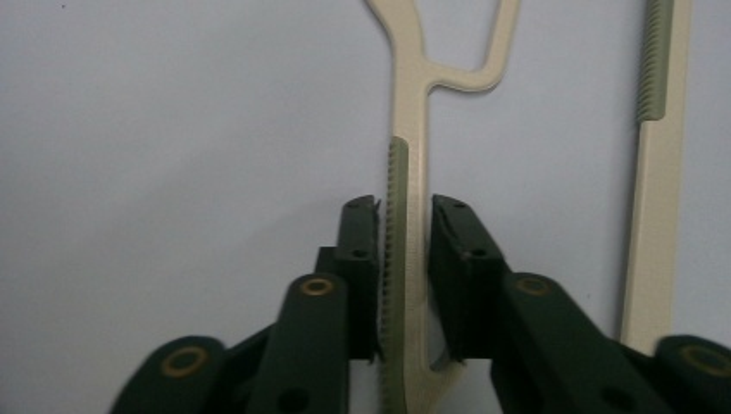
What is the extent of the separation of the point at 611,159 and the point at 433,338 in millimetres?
79

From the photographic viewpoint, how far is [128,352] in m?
0.10

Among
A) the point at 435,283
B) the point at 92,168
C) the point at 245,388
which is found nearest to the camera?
the point at 245,388

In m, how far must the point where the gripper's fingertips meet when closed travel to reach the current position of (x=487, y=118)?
0.05

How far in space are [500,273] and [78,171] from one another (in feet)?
0.42

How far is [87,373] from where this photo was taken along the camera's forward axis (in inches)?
4.01

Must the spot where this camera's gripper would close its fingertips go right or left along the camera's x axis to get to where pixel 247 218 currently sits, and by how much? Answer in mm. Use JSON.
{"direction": "left", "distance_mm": 45}

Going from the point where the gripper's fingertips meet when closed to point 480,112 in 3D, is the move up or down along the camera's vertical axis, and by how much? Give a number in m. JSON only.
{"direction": "up", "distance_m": 0.038}

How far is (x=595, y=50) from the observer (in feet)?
0.41

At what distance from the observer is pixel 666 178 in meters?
0.11

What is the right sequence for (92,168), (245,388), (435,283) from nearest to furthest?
(245,388) → (435,283) → (92,168)

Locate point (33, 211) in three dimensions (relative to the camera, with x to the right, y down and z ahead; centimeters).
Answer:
(-10.2, 0.1, 11.4)

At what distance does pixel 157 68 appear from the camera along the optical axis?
12.6 cm

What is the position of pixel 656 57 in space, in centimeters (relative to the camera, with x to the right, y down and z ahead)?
(9.4, -4.8, 12.0)

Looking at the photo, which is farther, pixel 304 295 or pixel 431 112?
pixel 431 112

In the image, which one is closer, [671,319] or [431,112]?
[671,319]

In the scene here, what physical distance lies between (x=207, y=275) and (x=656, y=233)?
0.13 metres

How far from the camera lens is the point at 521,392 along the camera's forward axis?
2.49 inches

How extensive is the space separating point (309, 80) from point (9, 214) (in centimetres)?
10.1

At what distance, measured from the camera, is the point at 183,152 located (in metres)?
0.12

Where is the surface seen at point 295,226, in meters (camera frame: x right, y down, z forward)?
(-0.021, 0.006, 0.111)

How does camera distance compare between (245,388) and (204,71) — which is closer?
(245,388)

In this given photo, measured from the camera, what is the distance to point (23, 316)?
4.16 inches

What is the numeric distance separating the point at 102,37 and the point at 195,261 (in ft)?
0.29

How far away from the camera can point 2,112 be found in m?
0.12

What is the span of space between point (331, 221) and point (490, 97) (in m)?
0.07

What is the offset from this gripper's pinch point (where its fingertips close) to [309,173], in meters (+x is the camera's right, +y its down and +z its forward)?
(-0.027, -0.018, 0.002)
